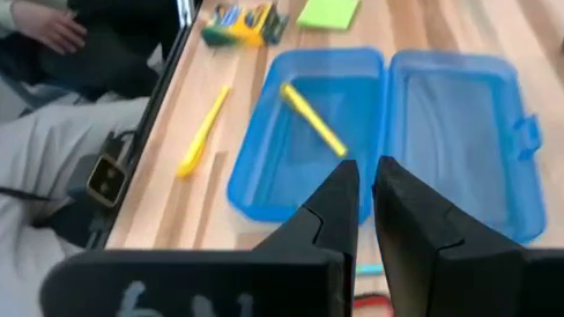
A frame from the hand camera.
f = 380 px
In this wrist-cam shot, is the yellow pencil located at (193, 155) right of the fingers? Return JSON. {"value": false}
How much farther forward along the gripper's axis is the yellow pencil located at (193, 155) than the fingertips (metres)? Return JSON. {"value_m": 0.284}
